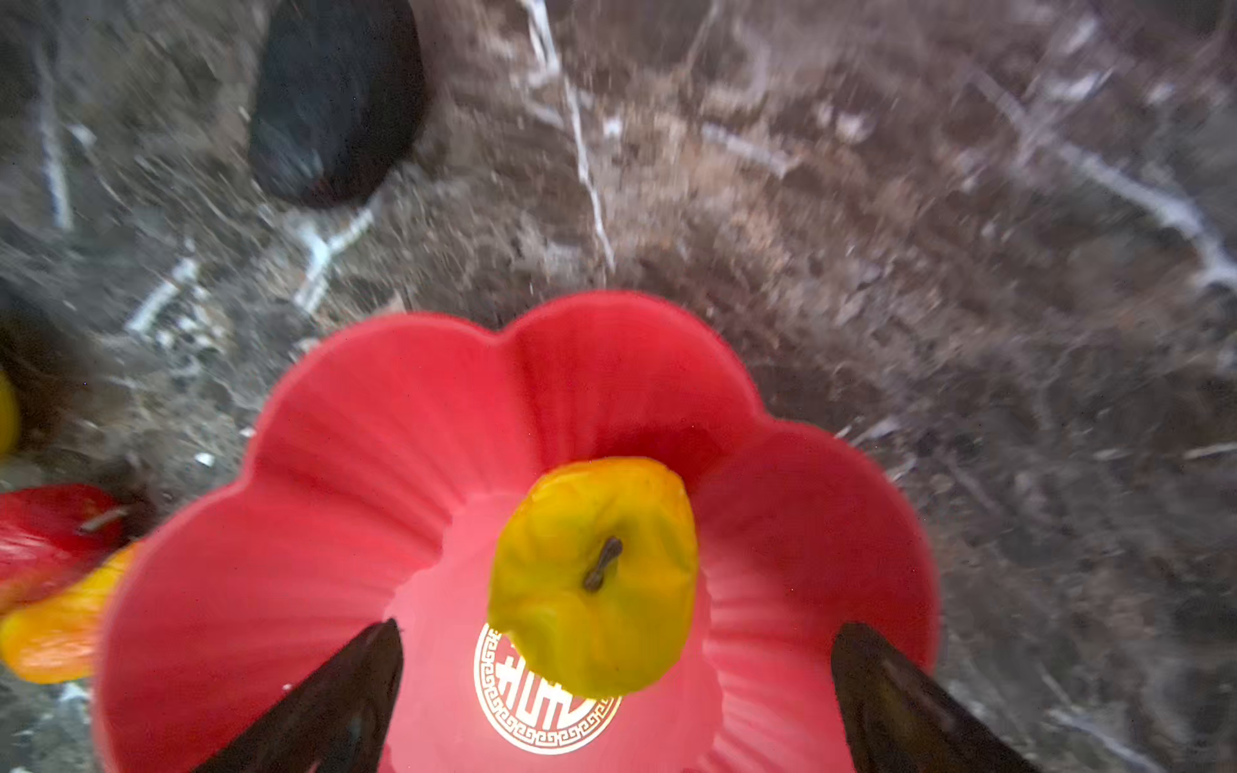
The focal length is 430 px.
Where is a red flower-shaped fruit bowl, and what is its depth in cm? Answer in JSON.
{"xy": [414, 428], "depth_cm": 15.6}
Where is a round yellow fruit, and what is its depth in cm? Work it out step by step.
Pixel: (594, 556)
Opposite edges: (493, 564), (695, 587)
Apparent size = √((695 - 493)² + (587 - 564)²) = 203 px
Real size ≈ 5.5 cm
Distance = focal length × real size / apparent size = 430 × 5.5 / 203 = 11.7 cm
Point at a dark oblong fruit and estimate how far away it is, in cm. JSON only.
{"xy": [341, 78], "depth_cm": 16.3}
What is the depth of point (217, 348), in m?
0.18
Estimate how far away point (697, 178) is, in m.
0.19
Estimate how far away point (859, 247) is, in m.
0.19
